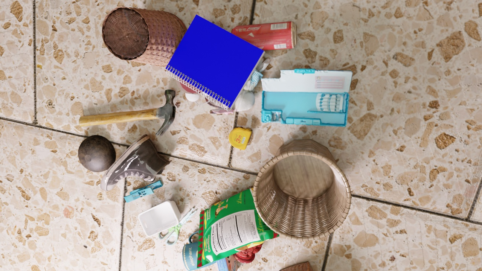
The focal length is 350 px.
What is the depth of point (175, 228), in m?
1.098
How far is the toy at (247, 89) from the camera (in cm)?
93.7
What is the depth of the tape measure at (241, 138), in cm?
99.1
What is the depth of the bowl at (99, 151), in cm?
109.1
